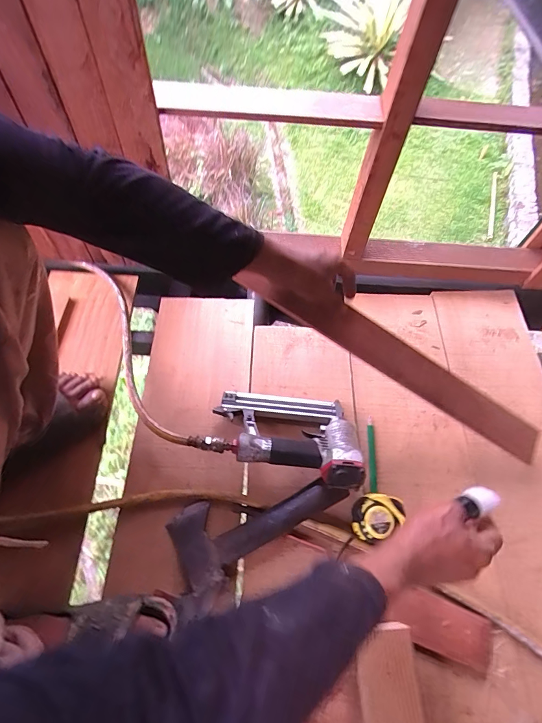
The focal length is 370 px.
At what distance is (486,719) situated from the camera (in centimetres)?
47.6

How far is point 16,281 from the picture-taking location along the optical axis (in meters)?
0.33

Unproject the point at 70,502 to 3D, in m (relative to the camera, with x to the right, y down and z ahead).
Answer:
(-0.311, 0.218, 0.571)

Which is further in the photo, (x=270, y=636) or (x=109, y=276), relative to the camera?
(x=109, y=276)

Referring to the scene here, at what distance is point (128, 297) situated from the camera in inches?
29.94

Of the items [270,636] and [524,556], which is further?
[524,556]

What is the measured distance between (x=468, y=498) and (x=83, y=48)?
712 millimetres

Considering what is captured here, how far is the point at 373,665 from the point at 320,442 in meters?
0.28

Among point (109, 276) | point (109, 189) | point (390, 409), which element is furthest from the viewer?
point (109, 276)

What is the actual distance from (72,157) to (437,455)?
0.67 m

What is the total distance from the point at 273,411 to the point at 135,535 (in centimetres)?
28.7

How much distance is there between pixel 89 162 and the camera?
32.3cm

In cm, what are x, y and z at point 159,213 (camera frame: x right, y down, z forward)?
(-11.3, -15.0, 37.2)

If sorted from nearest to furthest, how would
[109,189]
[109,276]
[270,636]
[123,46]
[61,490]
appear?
[270,636] < [109,189] < [123,46] < [61,490] < [109,276]

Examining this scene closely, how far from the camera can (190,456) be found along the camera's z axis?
2.039 feet

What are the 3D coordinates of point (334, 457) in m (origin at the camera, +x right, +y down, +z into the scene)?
(0.093, 0.142, 0.540)

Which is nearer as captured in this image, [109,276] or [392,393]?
[392,393]

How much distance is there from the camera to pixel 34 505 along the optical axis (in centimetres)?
55.2

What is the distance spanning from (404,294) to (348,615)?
2.245 feet

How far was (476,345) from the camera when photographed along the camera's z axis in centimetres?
76.0

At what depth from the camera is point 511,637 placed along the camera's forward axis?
20.38 inches

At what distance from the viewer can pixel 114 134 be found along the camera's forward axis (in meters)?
0.55

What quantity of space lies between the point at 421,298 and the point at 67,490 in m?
0.77
